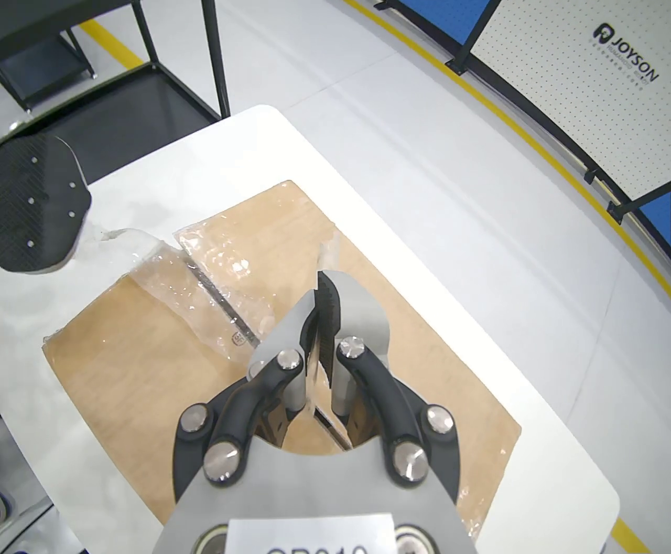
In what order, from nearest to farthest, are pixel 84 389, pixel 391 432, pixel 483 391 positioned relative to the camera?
1. pixel 391 432
2. pixel 84 389
3. pixel 483 391

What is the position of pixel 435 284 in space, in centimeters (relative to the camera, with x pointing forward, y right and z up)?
(41.8, 18.4, -0.9)

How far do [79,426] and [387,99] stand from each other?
1761 mm

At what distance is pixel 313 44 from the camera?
1427 mm

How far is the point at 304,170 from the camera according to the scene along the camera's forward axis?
17.29 inches

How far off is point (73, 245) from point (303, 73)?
1665 millimetres

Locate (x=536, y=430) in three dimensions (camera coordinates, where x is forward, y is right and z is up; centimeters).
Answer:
(37.7, 33.4, -23.4)

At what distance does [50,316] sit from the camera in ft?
1.032

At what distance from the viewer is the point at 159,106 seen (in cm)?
66.7

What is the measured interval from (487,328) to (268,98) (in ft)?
4.928

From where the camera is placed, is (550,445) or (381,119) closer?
(550,445)

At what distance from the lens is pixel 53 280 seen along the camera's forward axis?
1.072 ft

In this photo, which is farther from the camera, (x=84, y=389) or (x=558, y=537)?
(x=558, y=537)

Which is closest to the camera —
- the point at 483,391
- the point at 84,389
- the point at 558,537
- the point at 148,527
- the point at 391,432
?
the point at 391,432

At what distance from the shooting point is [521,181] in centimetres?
139.3

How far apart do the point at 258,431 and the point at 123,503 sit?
36.2 centimetres

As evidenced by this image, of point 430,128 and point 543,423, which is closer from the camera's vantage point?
point 543,423

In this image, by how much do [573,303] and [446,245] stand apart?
2.446ft

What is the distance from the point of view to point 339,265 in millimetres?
212

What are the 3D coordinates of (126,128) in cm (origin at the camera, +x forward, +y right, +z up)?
(62.8, -51.2, 39.6)

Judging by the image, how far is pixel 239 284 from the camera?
0.182 metres

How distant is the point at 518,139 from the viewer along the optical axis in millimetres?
1518

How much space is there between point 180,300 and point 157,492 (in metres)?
0.119
